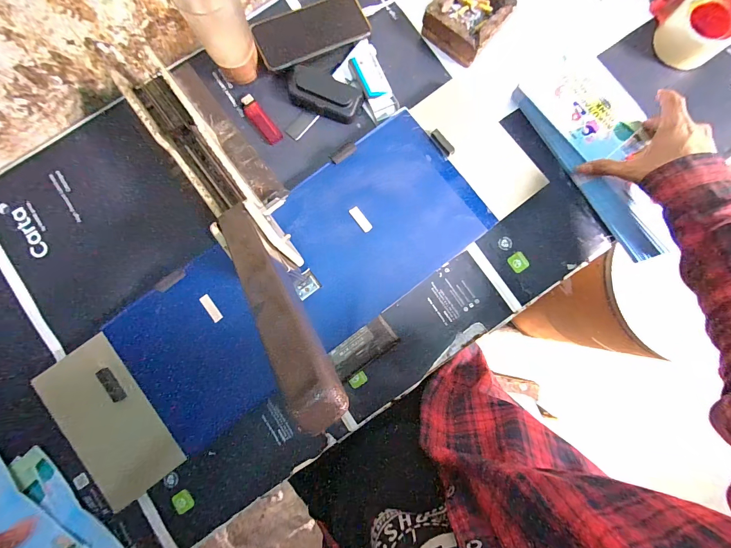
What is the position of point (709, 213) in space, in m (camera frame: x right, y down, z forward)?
(0.343, -0.061, 0.312)

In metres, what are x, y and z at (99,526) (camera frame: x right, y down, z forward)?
(-0.350, 0.333, 0.413)

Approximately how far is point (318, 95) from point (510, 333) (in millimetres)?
1101

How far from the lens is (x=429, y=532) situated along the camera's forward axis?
0.944ft

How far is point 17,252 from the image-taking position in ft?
1.514

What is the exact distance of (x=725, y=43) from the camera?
44.4 centimetres

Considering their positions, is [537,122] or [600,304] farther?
[600,304]

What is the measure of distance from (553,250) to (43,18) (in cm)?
72.1

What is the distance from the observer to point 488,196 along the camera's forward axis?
0.434 m

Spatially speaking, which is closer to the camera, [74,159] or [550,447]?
[550,447]

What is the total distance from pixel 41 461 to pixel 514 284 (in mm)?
691

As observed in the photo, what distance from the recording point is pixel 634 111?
1.456 feet

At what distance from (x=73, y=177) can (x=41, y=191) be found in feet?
0.154

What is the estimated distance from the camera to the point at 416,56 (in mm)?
489

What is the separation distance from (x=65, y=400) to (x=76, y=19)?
491 millimetres

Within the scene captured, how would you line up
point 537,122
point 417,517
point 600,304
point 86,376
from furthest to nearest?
point 600,304
point 537,122
point 86,376
point 417,517

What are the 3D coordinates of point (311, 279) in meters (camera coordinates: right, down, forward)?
(-0.073, 0.007, 0.425)

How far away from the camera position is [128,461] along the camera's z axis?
412 millimetres

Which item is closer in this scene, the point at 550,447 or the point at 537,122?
the point at 550,447

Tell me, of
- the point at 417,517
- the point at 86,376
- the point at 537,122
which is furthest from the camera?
the point at 537,122

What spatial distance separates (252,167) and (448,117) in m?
0.288

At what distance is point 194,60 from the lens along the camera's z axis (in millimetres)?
474

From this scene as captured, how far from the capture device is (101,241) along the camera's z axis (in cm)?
46.5
